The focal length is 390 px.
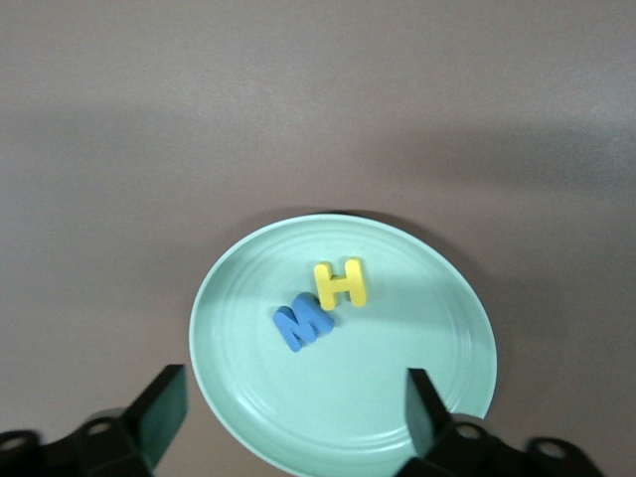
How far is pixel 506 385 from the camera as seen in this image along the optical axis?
0.261m

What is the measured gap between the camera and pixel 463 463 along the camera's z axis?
0.092 meters

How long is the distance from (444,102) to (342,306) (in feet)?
0.463

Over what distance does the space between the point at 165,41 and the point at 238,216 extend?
0.382ft

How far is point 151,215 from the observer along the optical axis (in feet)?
0.889

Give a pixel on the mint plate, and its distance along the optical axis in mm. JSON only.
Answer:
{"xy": [447, 299], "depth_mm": 239}

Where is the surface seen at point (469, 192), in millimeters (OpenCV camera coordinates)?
(89, -30, 230)

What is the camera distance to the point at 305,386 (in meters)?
0.283

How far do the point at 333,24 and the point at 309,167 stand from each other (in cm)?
8.2

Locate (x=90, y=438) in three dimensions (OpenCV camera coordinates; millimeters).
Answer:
(-61, 52, 100)

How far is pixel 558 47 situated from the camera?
202 mm

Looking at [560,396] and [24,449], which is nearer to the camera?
[24,449]

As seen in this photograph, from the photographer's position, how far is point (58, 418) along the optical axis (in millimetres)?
346

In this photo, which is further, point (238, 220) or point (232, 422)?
point (232, 422)

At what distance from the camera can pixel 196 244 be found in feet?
0.891

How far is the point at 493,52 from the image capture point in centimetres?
20.7

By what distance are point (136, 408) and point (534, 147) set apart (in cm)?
22.9

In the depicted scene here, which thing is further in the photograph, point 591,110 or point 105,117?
point 105,117
